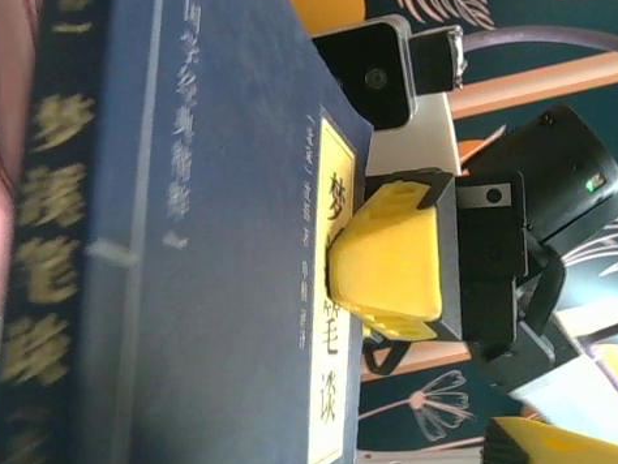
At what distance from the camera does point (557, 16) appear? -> ~70.8 centimetres
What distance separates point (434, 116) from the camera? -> ~22.0 centimetres
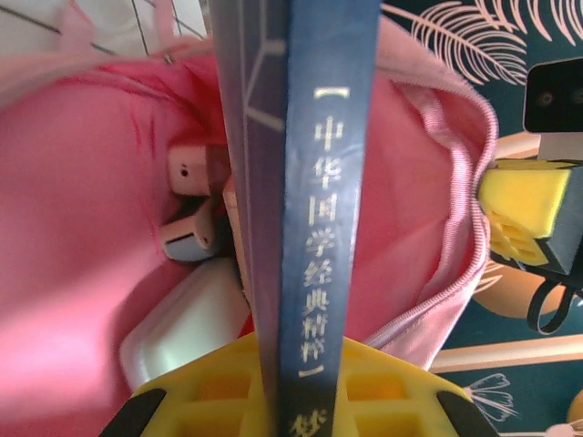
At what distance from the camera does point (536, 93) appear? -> ~22.5 centimetres
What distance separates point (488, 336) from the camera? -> ~63.9 centimetres
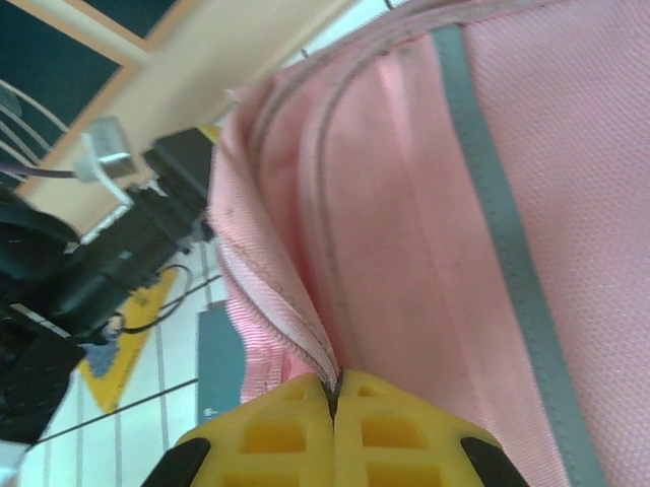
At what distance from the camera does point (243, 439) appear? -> ~6.6 centimetres
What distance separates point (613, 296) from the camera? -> ~13.9 centimetres
